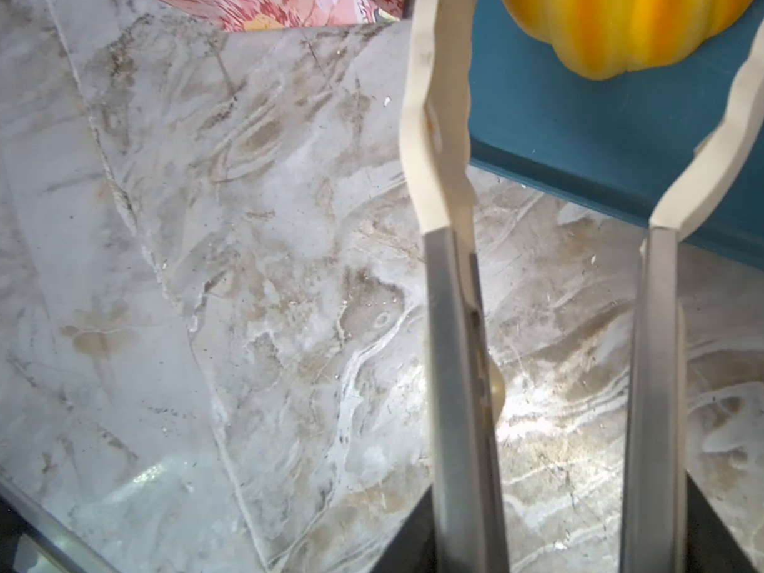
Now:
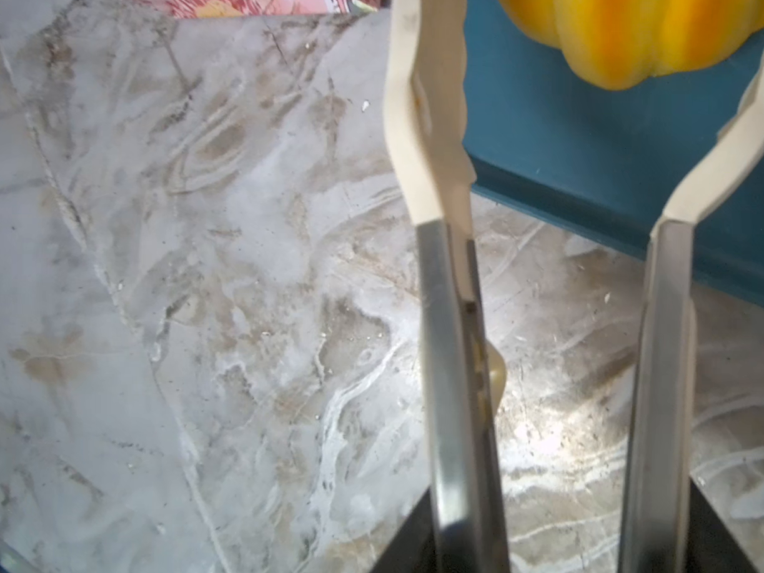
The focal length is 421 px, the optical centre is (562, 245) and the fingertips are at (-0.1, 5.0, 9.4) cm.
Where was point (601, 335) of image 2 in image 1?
[588, 293]
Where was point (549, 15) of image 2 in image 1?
[542, 14]
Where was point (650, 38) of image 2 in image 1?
[621, 37]
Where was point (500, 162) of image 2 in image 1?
[502, 145]
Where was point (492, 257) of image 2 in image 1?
[494, 228]
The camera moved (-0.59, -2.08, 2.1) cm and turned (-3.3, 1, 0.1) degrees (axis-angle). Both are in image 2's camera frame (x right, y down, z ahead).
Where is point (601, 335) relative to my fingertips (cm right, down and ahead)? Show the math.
Match in image 1: (588, 293)
Lens distortion: small
Corrected for the turn = (588, 293) rotated by (3.3, -1, -0.1) degrees = (581, 268)
Shift in y = 268 − 335 = -67 px
Pixels from centre = 268 − 245 = 23 px
Depth = (focal length × move down − pixels from centre × move ahead) / shift = (421 × (-2.08) − 23 × 2.1) / (-67) = (-875.68 − 48.3) / (-67) = -923.98 / (-67) = 13.8 cm
Right of the camera ≈ 1.3 cm
Down from the camera ≈ 2.8 cm
From the fingertips = (right, down, depth) − fingertips = (1.3, 2.8, 13.8) − (-0.1, 5.0, 9.4) = (1.4, -2.2, 4.4) cm
Would closing now pinch that exact spot? no
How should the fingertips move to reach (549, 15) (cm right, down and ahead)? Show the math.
Match in image 1: (542, 14)
Lens distortion: small, but non-square pixels can throw off triangulation
Depth ≈ 10.8 cm
Right of the camera ≈ -0.3 cm
Down from the camera ≈ -5.5 cm
From the fingertips = (right, down, depth) − fingertips = (-0.3, -5.5, 10.8) − (-0.1, 5.0, 9.4) = (-0.2, -10.5, 1.4) cm
Would closing now pinch that exact spot? no
